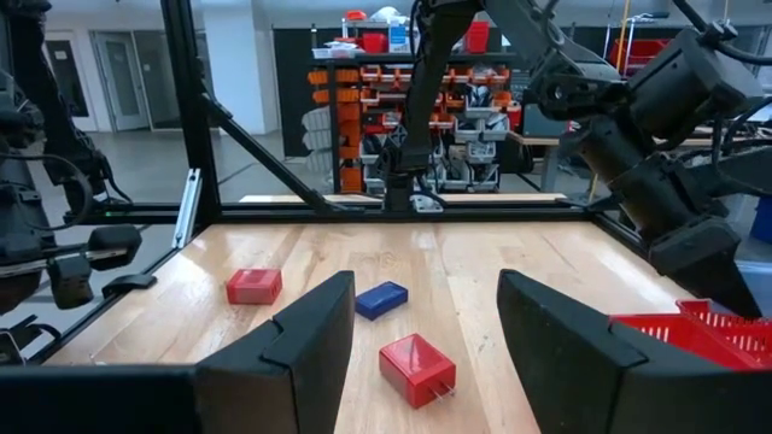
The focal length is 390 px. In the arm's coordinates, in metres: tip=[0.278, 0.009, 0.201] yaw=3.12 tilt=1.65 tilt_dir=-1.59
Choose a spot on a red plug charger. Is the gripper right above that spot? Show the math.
Red plug charger: pixel (416, 368)
Going straight down, the gripper lands: below the image
Offset right in the image ≈ 0.011 m
Offset up in the image ≈ 0.182 m
Image right, in the arm's axes = (cos(yaw), sin(yaw)) = (cos(3.12), sin(3.12)) = (-1.000, 0.022)
Image up, in the arm's axes = (-sin(yaw), cos(yaw)) = (-0.022, -1.000)
Move = offset right · image right + offset up · image up = 0.011 · (-1.000, 0.022) + 0.182 · (-0.022, -1.000) = (-0.015, -0.182) m
New position = tip + move = (0.278, 0.009) + (-0.015, -0.182) = (0.263, -0.173) m
Distance to move = √((-0.015)² + (-0.182)²) = 0.183 m
Lined up (within 0.02 m)? 0.183 ≥ 0.02, so no
